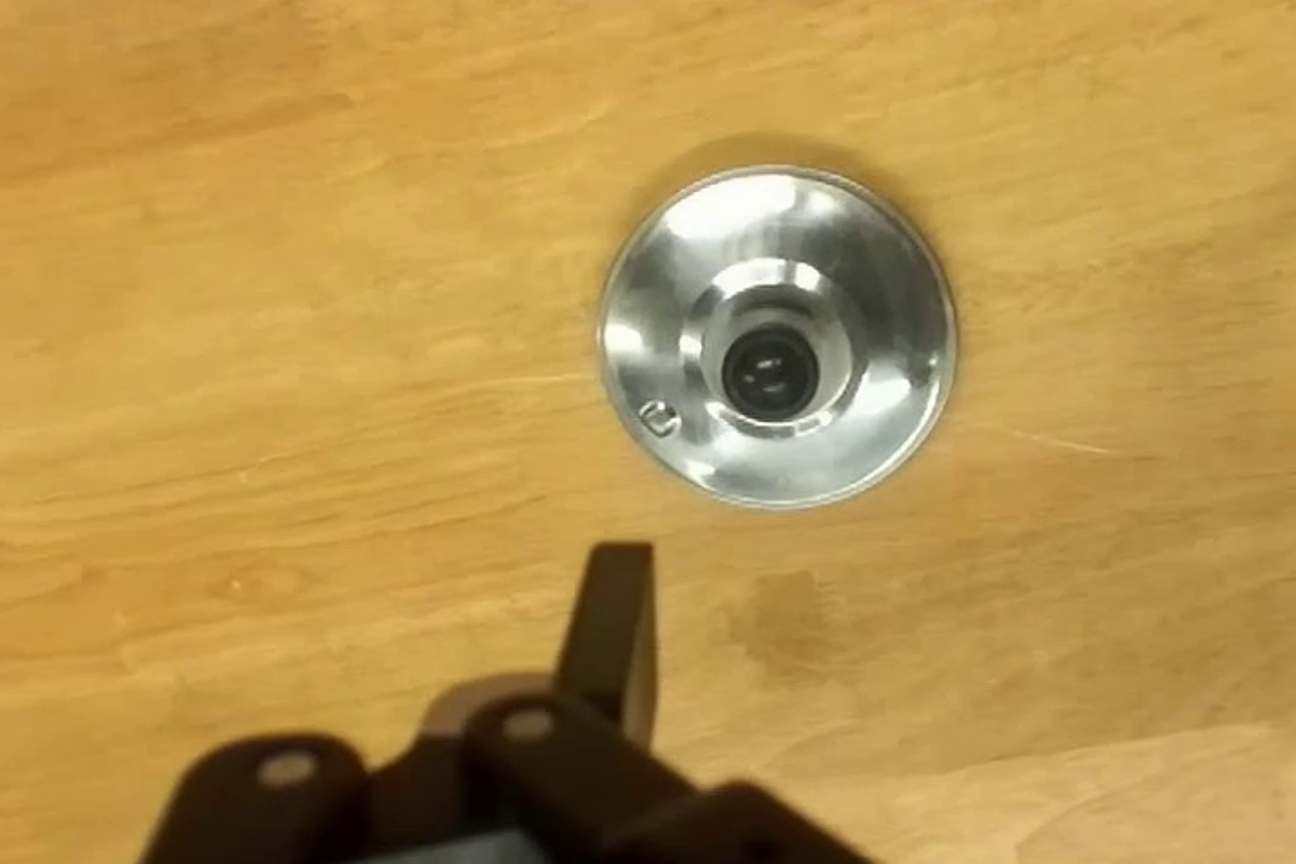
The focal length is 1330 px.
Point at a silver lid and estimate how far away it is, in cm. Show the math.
Pixel: (773, 303)
Opposite edges: (633, 234), (924, 438)
Size in the image = √((924 − 633)² + (438 − 234)²) = 355 px
Actual size ≈ 9.5 cm
Depth = focal length × actual size ÷ size in the image = 1330 × 9.5 ÷ 355 = 35.6 cm
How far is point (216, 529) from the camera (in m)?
0.40
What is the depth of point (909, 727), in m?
0.41
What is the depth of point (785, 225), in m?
0.34
